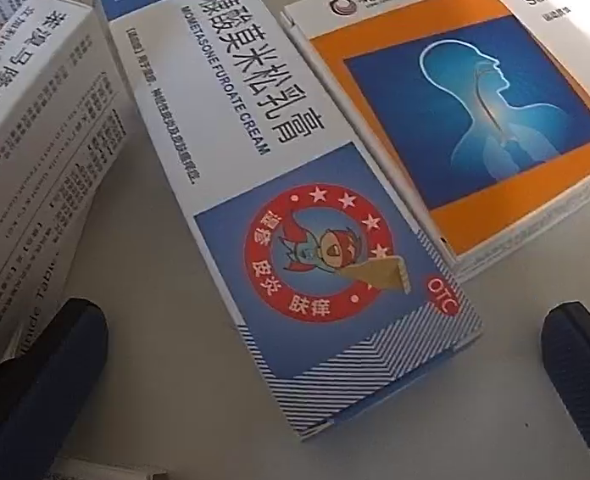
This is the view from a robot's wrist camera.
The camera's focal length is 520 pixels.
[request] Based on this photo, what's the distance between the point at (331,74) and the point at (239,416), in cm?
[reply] 8.1 centimeters.
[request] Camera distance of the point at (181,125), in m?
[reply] 0.113 meters.
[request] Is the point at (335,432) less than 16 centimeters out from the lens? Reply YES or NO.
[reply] YES.
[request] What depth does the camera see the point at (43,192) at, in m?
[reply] 0.102 meters.
